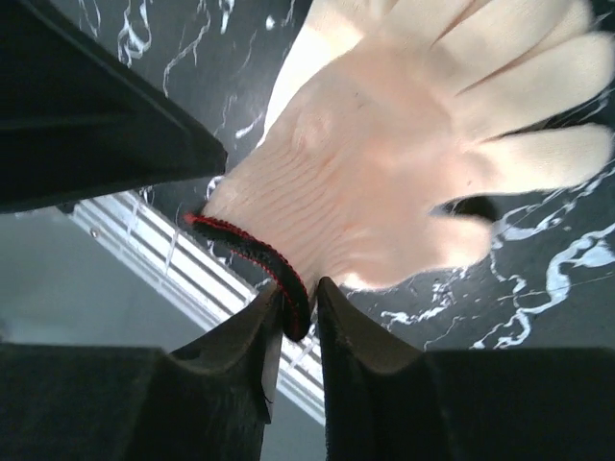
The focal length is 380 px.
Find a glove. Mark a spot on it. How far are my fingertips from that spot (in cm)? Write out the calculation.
Where the fingertips would meet: at (301, 284), depth ≈ 14.9 cm
Glove: at (406, 127), depth ≈ 18.9 cm
Forward = object depth - fingertip depth = 18.9 - 14.9 = 4.0 cm
Right of the fingertips ≈ 5.2 cm
Down from the fingertips ≈ -7.3 cm
Straight-line distance = √(forward² + right² + down²) = √(4.0² + 5.2² + (-7.3)²) = 9.8 cm
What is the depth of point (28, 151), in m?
0.108
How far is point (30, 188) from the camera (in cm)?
10.9
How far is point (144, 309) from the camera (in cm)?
43.2
